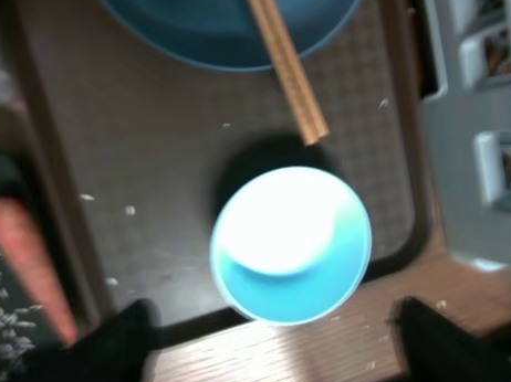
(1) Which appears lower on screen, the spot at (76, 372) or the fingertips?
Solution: The spot at (76, 372).
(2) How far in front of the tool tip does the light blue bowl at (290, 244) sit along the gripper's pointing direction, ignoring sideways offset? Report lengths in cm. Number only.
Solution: 18.7
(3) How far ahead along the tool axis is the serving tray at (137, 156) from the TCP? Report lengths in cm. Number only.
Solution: 18.8
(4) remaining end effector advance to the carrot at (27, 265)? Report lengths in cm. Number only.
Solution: 12.7
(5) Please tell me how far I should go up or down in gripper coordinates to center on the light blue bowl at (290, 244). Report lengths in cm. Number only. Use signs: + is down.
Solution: +10.7
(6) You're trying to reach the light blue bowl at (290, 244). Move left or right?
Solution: right
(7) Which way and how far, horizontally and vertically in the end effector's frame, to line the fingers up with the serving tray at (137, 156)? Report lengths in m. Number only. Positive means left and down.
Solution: (+0.103, +0.026)
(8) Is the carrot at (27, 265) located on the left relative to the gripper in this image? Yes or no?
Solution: Yes.
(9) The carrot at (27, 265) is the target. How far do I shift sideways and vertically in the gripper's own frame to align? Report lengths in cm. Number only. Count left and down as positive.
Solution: (+16.9, +8.3)
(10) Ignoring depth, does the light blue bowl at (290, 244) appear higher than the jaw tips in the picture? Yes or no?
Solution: Yes.
